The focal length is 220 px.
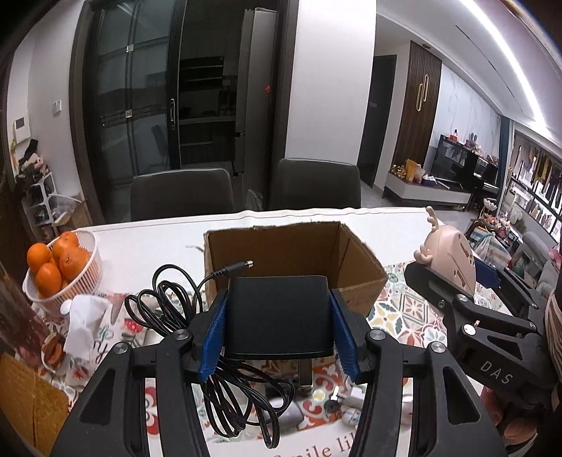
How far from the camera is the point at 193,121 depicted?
257.7cm

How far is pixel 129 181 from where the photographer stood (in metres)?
1.31

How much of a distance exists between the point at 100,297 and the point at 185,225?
348 mm

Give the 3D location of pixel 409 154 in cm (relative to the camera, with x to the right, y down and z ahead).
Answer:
(178.3, -116.0, 239.7)

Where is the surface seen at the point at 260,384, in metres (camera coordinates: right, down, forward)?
(-0.027, 0.212, 0.265)

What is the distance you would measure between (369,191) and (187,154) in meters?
2.71

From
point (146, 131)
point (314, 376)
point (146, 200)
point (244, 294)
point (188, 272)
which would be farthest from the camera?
point (146, 131)

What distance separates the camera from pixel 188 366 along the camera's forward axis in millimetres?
62

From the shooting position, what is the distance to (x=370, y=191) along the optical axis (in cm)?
283.9

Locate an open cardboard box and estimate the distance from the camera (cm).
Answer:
(295, 253), 36.9 cm

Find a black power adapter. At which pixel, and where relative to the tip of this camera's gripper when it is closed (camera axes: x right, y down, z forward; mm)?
[279,316], offset (1, 2, -31)

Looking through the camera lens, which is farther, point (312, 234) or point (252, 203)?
point (252, 203)

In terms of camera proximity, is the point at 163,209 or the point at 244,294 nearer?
the point at 244,294

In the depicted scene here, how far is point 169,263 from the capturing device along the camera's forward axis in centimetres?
45.6

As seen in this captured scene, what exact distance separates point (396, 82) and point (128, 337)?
328.1 cm

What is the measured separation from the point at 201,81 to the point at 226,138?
1019 millimetres

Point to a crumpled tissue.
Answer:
(84,323)

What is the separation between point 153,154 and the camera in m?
1.25

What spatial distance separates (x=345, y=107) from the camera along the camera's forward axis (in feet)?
4.08

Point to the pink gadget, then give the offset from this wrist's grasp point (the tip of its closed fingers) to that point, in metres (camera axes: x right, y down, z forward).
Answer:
(448, 253), offset (0.110, -0.026, -0.022)

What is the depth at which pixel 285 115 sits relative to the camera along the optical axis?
1.22m
